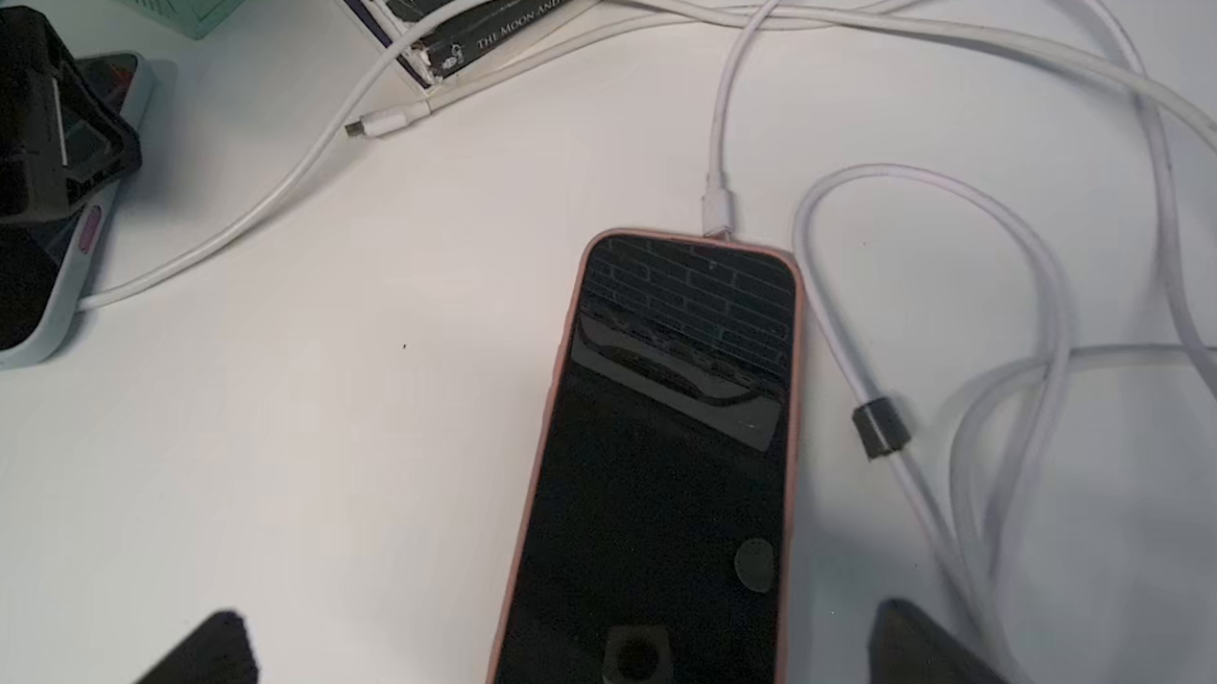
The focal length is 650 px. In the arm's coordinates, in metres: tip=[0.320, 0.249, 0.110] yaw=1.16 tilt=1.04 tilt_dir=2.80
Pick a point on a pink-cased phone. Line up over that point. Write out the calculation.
Pink-cased phone: pixel (661, 463)
Where the gripper would land: (587, 667)
Gap right in the picture ≈ 0.024 m
Gap up in the picture ≈ 0.048 m
Picture right, in the arm's axes = (cos(yaw), sin(yaw)) = (cos(1.16), sin(1.16)) = (0.399, 0.917)
Picture up, in the arm's axes = (-sin(yaw), cos(yaw)) = (-0.917, 0.399)
Move = gap right × picture right + gap up × picture up = 0.024 × (0.399, 0.917) + 0.048 × (-0.917, 0.399) = (-0.034, 0.041) m
New position = tip + move = (0.320, 0.249) + (-0.034, 0.041) = (0.286, 0.290) m
Distance to move = √((-0.034)² + 0.041²) = 0.053 m
Already lined up (within 0.02 m)? 0.053 ≥ 0.02, so no
